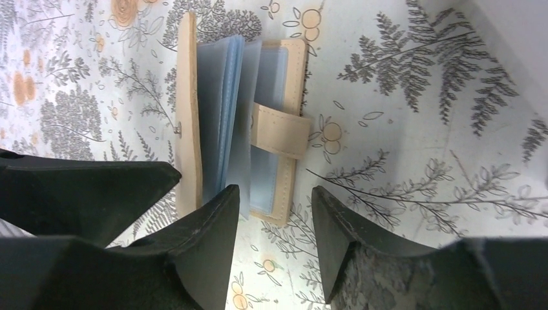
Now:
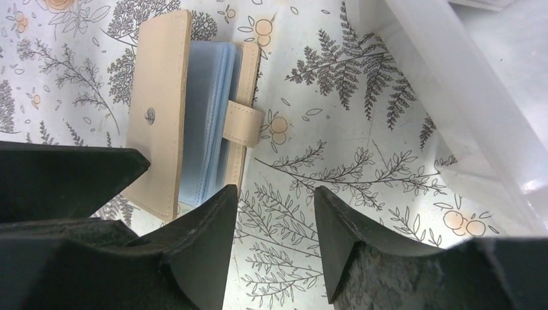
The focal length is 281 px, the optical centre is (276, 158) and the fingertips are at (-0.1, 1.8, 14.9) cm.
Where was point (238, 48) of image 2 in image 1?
[281, 47]
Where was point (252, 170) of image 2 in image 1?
[304, 182]
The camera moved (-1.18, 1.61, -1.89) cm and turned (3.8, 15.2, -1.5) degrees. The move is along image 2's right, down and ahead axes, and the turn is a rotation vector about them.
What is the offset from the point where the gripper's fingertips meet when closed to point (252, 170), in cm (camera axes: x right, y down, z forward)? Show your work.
Match in image 1: (304, 182)
Lens distortion: small
With the camera's turn undone = (304, 182) rotated by (-3.8, -15.2, 1.5) degrees = (228, 201)
Parallax in y = 201 - 170 = 31 px
Pixels from centre = 201 - 158 = 43 px
Depth = (focal length · move down - pixels from centre · move ahead) / parallax = (281 · 1.61 - 43 · (-1.89)) / 31 = (452.41 - (-81.27)) / 31 = 533.68 / 31 = 17.2 cm
Right of the camera = (x - centre x) · depth / focal length = (252 - 276) · 17.2 / 281 = -1.5 cm
Down from the camera = (y - centre y) · depth / focal length = (170 - 158) · 17.2 / 281 = 0.7 cm
Offset = (right, down, depth) - fingertips = (-1.5, 0.7, 17.2) - (-0.1, 1.8, 14.9) = (-1.4, -1.1, 2.3) cm
Between the fingers? no
